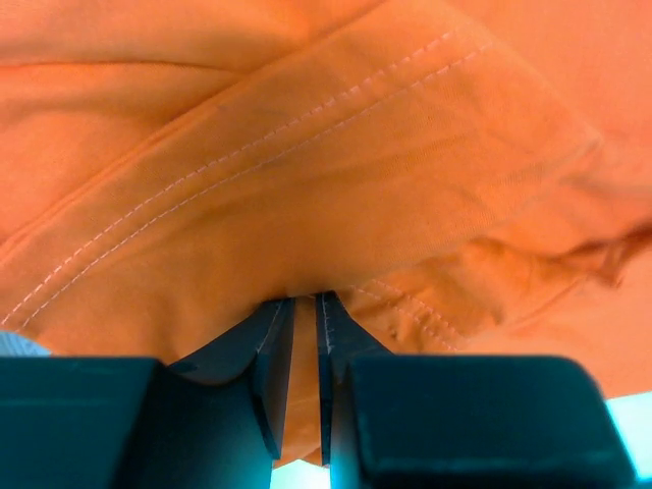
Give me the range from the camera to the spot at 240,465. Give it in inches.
It's about 2.8 in away.
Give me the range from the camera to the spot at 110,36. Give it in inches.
It's about 3.5 in away.
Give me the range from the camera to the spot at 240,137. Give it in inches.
It's about 4.2 in away.
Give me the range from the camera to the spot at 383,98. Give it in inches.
It's about 4.3 in away.
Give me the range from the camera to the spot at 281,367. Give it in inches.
It's about 4.5 in away.
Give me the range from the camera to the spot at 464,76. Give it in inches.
It's about 4.3 in away.
